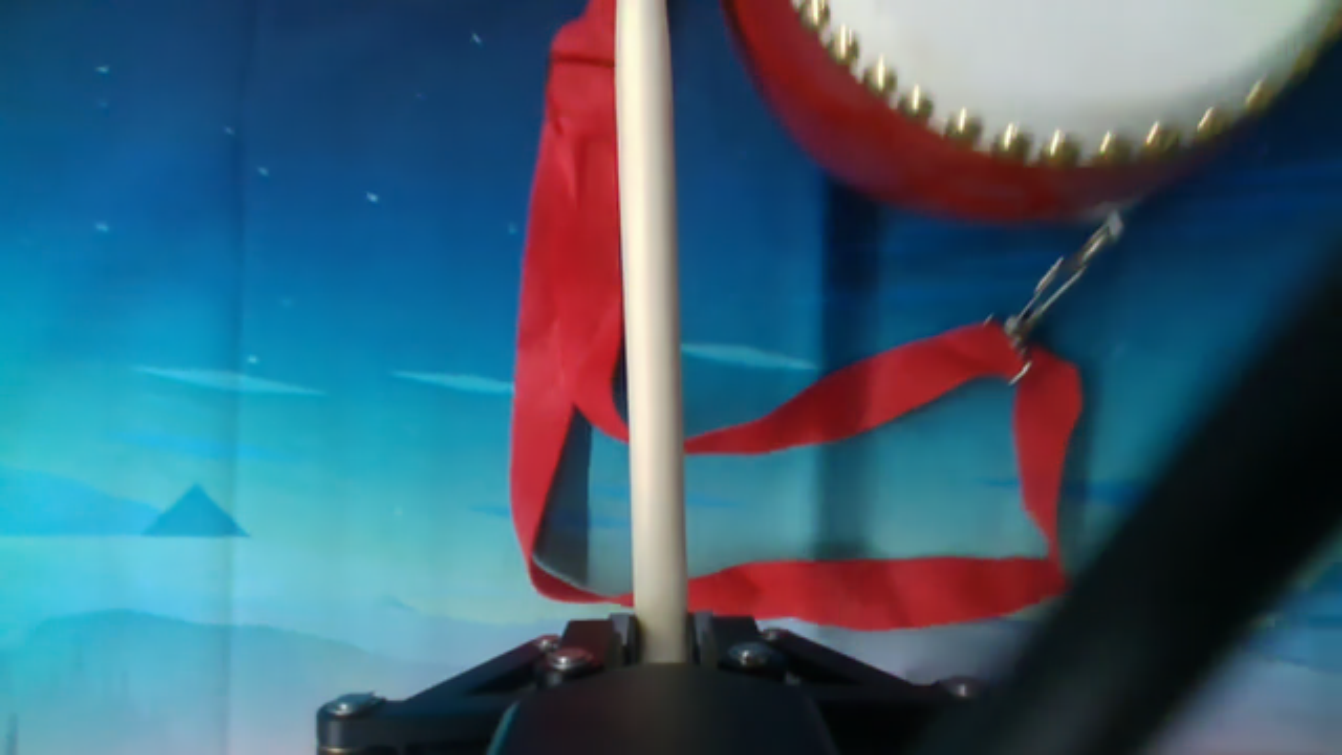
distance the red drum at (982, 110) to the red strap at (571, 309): 159 millimeters
